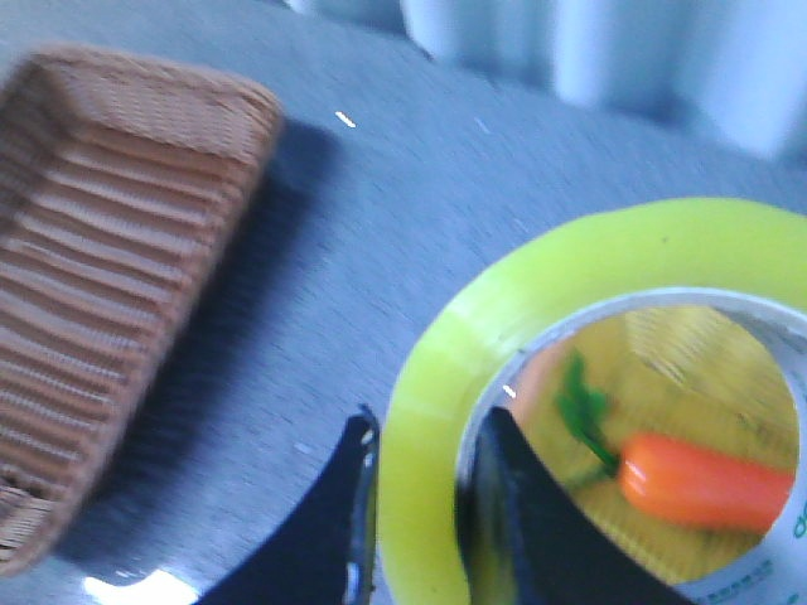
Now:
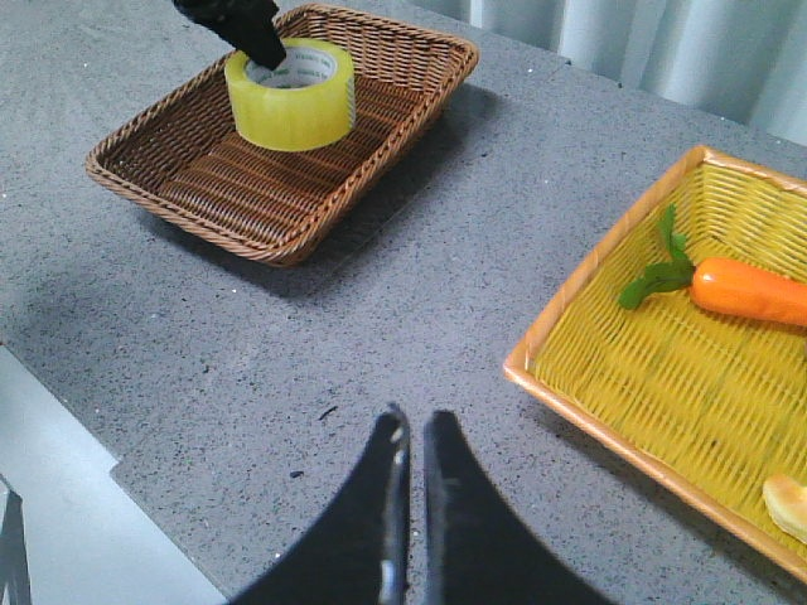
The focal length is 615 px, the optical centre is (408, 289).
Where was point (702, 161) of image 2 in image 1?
hidden
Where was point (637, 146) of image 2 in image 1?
[527, 195]
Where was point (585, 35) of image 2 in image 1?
[440, 15]
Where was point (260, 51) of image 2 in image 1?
out of view
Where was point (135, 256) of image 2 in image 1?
out of view
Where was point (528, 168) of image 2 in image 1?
[387, 260]
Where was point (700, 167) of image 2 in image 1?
hidden
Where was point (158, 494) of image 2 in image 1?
out of view
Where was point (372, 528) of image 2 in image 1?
on the gripper
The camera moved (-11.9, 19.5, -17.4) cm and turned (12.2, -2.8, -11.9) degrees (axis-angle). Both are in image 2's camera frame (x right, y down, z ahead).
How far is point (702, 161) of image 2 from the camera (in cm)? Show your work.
Match in image 1: hidden, so can't triangulate
Depth by eye ≈ 51.8 cm
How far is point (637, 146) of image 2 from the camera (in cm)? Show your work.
Match in image 1: (527, 195)
Lens distortion: small
With the camera's turn undone = (527, 195) rotated by (-12.2, 2.8, 11.9) degrees = (561, 355)
Parallax in y = 355 − 146 = 209 px
Pixels from centre = 355 − 289 = 66 px
Depth = (focal length × move down − pixels from centre × move ahead) ÷ parallax = (615 × 19.5 − 66 × (-17.4)) ÷ 209 = (11992.5 − (-1148.4)) ÷ 209 = 13140.9 ÷ 209 = 62.9 cm
